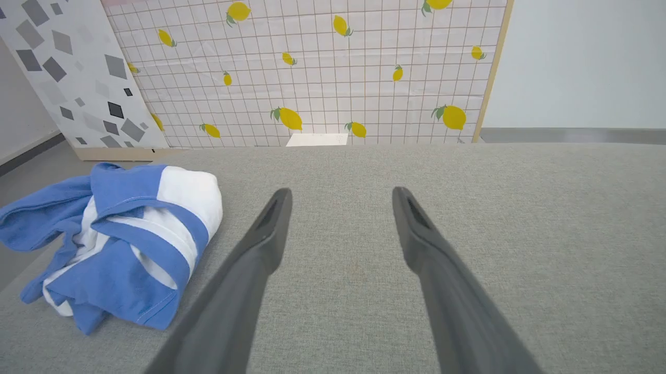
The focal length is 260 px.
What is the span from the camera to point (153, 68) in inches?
35.87

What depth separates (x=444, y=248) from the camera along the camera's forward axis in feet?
0.252

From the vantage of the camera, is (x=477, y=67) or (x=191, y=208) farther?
(x=477, y=67)

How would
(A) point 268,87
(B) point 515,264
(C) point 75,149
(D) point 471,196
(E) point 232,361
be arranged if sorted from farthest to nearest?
1. (C) point 75,149
2. (A) point 268,87
3. (D) point 471,196
4. (B) point 515,264
5. (E) point 232,361

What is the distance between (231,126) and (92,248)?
2.791ft

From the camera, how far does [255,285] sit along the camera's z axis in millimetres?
71

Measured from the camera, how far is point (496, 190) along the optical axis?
1.035 ft

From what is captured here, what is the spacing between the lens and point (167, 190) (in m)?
0.272

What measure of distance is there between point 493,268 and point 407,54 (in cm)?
74.3

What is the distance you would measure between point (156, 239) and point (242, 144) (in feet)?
2.922

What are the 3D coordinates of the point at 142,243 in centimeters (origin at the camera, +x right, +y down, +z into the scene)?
(-16.1, 5.7, 21.2)

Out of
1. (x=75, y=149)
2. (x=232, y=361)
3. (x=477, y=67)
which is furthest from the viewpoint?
(x=75, y=149)

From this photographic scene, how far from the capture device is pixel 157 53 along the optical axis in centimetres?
87.7

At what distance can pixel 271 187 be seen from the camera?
357 mm

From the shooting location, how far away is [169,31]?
82.9 cm

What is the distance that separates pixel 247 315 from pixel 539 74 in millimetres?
1283

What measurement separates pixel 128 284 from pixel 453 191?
13.70 inches

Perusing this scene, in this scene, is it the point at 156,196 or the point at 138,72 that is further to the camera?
the point at 138,72

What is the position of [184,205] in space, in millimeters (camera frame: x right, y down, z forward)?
(-152, 30, 262)

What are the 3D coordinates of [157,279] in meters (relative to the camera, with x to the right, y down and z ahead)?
(-0.151, 0.089, 0.216)

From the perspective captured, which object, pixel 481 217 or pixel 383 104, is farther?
pixel 383 104

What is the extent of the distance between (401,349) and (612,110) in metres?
1.430

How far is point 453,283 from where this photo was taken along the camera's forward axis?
0.066 metres
